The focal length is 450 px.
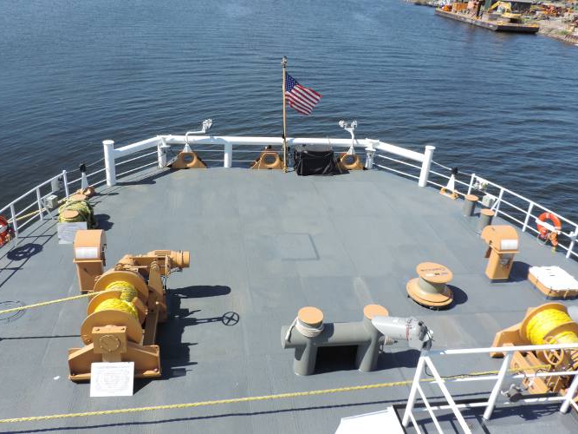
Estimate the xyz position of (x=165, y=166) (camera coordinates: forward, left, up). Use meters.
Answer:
(15.32, 4.26, 1.75)

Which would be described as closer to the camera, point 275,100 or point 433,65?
point 275,100

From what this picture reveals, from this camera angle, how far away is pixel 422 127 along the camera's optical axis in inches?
1406

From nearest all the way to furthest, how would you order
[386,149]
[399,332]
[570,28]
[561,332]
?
[399,332]
[561,332]
[386,149]
[570,28]

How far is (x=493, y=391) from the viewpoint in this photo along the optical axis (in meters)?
5.74

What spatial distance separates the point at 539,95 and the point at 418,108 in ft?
48.5

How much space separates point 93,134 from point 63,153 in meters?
3.05

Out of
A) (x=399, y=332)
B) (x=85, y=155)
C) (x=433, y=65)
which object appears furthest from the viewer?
(x=433, y=65)

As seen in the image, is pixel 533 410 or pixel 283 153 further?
pixel 283 153

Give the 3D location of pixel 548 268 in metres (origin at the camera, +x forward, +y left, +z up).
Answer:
(10.42, -5.99, -1.19)

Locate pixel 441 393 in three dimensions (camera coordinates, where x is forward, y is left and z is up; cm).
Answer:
(723, -246, -284)

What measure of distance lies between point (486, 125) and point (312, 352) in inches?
1361

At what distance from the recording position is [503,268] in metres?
10.2

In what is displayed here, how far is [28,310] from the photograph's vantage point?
28.4ft

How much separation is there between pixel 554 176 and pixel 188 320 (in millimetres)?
29006

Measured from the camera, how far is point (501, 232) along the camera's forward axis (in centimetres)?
1002

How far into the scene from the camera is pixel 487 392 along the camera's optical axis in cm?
741

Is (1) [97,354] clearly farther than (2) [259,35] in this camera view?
No

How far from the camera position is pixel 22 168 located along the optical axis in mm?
27057

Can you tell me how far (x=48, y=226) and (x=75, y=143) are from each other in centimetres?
2071

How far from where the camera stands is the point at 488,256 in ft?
34.9

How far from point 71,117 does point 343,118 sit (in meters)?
20.9

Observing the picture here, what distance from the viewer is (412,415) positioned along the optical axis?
5628mm
